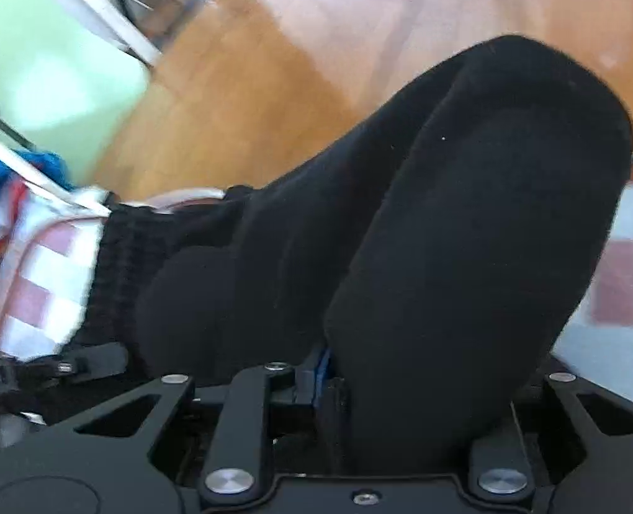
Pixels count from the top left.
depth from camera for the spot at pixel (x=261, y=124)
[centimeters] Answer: Roughly 55 centimeters.
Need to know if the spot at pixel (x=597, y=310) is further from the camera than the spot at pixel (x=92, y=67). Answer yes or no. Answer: No
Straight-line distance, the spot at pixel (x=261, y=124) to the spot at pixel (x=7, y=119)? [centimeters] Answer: Straight line: 73 centimeters.
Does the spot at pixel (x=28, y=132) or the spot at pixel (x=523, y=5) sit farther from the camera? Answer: Looks like the spot at pixel (x=28, y=132).
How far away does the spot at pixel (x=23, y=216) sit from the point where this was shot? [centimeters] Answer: About 74 centimeters.
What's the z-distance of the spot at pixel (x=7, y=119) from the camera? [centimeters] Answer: It's about 86 centimeters away.
